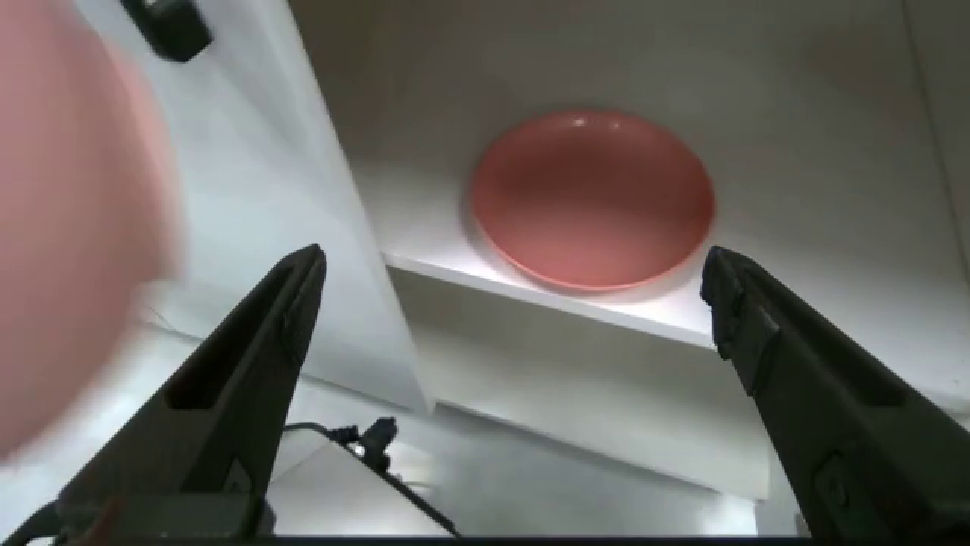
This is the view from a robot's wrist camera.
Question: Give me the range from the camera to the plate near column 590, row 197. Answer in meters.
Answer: It's roughly 0.338 m from the lens.

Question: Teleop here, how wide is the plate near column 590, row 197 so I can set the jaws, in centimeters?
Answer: Around 16.0 cm across.

